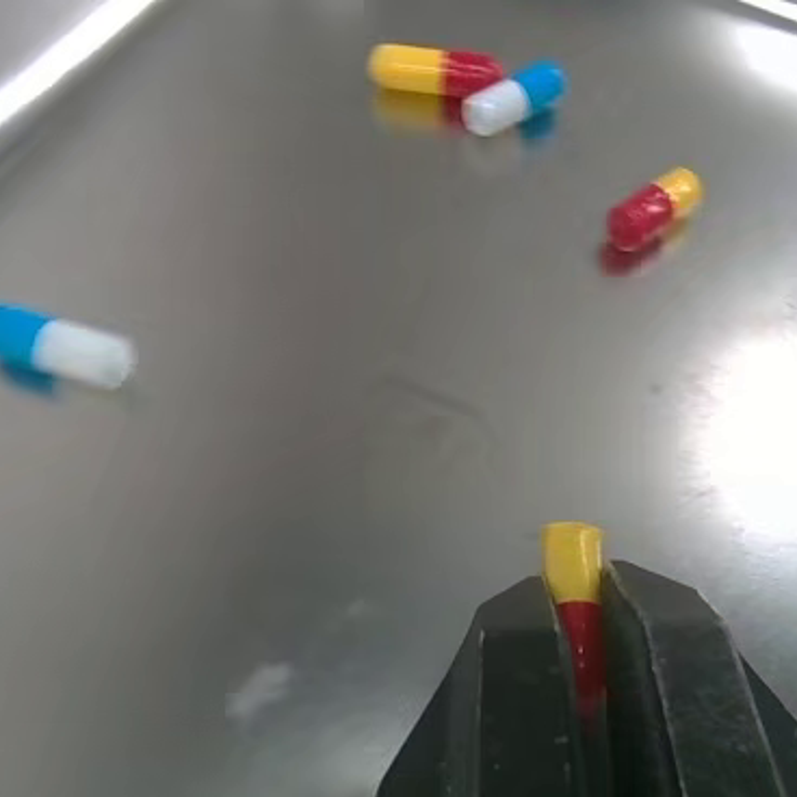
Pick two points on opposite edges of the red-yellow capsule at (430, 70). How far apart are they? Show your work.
Real size ≈ 2.4 cm
Opposite edges: (368, 64), (502, 78)
Size in pixels = √((502 - 368)² + (78 - 64)²) = 135 px
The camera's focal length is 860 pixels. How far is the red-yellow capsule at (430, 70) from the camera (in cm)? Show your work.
Distance from the camera = focal length · real size / size in pixels = 860 · 2.4 / 135 = 15.3 cm
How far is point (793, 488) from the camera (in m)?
0.121
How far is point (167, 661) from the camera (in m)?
0.100
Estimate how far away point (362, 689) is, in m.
0.101
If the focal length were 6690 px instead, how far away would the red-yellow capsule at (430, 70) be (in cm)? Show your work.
Distance from the camera = focal length · real size / size in pixels = 6690 · 2.4 / 135 = 118.9 cm
